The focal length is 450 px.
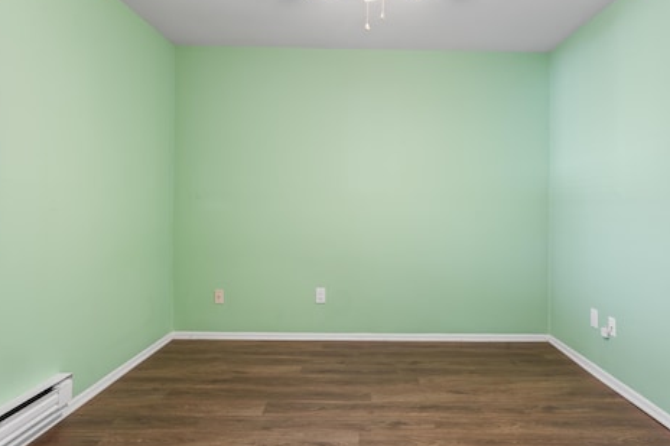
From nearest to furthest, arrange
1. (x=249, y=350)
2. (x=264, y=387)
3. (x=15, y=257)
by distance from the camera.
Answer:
1. (x=15, y=257)
2. (x=264, y=387)
3. (x=249, y=350)

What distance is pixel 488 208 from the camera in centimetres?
362

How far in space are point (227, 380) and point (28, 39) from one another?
6.87 feet

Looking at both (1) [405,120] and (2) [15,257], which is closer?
(2) [15,257]

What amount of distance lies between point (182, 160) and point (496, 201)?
2575 mm

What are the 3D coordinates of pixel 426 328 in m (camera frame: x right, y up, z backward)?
(0.76, -0.87, -3.67)

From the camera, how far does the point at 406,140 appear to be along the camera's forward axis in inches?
143

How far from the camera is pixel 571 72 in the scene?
3.19 meters

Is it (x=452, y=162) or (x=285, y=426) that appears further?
(x=452, y=162)

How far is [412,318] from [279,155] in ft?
5.65

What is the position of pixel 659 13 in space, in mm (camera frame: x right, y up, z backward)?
(1693, 1093, -2207)

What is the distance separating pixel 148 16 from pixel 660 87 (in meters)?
3.18

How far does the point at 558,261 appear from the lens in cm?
345

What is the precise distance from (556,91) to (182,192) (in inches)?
122

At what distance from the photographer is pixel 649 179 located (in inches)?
91.4

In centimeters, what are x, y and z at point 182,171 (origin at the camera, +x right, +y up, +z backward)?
(-122, 42, -375)

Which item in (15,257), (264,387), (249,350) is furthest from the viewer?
(249,350)

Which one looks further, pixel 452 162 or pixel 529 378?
pixel 452 162

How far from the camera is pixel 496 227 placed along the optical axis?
361 cm

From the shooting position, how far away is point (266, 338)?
3725 mm

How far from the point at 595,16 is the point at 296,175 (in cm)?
241

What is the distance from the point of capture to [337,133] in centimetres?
366

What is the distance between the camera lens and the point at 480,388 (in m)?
2.66
